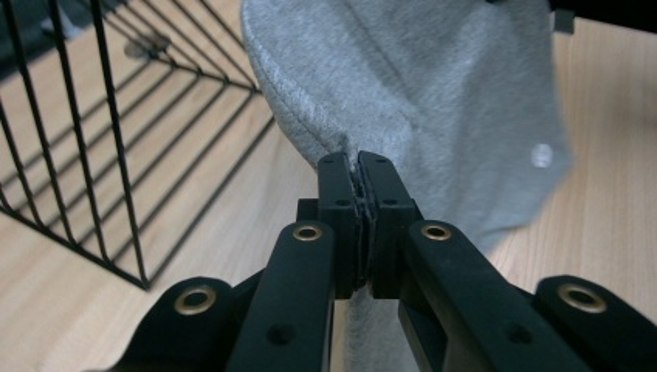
**Along the viewing direction, how far away is the surface at x=408, y=169?**
Approximately 16.4 cm.

**What depth does the camera see the surface at x=146, y=206 at?**
Depth: 24.7 cm.

**what depth is the surface at x=192, y=292 at**
6.2 cm, roughly.

**Straight-line distance, the surface at x=174, y=191 to the surface at x=146, y=206?**
2.2 cm

**the surface at x=629, y=68 further from lens than the surface at x=146, y=287
True or false?**
true

**Camera distance of the surface at x=174, y=191?**
Around 25.5 cm.

**Estimate depth: the surface at x=275, y=143.**
The surface at x=275, y=143 sits about 28.2 cm away.

